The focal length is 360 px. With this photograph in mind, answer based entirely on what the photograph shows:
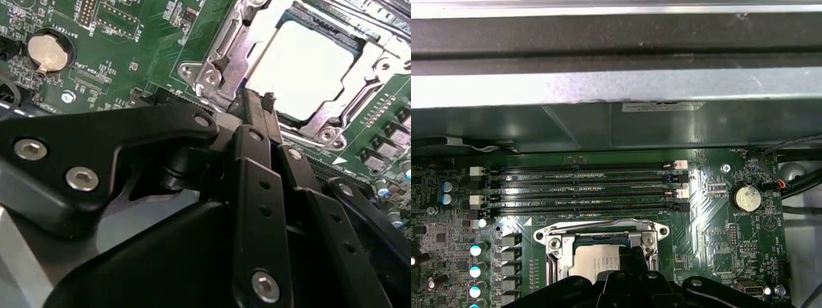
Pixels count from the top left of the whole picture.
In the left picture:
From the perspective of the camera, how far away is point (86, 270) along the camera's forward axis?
0.063 m

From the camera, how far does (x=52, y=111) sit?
210 mm

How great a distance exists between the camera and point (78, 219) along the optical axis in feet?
0.229

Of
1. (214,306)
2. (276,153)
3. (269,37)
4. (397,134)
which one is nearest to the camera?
(214,306)

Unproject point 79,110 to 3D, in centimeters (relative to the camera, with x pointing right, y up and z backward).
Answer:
(-7.2, 2.5, -20.8)

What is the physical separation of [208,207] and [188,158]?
0.078 ft

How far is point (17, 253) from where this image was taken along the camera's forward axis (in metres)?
0.071

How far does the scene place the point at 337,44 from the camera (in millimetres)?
159

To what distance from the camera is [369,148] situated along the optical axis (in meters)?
0.200

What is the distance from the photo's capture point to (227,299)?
63 mm

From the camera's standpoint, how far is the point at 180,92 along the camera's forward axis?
7.55 inches

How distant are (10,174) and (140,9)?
12.2 centimetres

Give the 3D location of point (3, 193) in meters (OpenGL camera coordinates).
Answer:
(-0.038, -0.007, -0.070)

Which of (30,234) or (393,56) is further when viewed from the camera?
(393,56)

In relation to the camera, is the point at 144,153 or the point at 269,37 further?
the point at 269,37

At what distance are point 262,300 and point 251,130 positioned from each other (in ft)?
0.225

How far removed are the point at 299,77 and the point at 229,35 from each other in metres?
0.039
